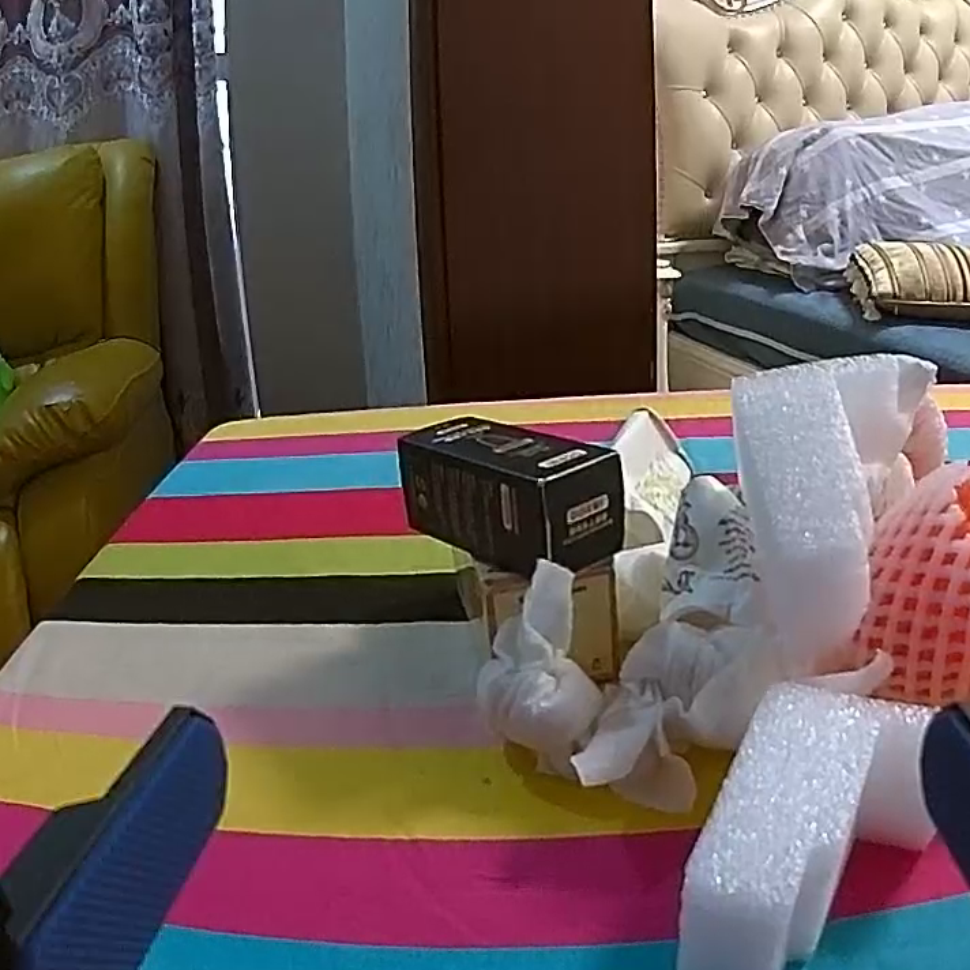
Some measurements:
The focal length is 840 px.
[request] The yellow armchair at 29,256 or the black box at 512,496, farther from camera?
A: the black box
B: the yellow armchair
[reply] B
[request] Width of the black box at 512,496 please.
A: 0.106 m
B: 0.049 m
C: 0.033 m
D: 0.072 m
[reply] B
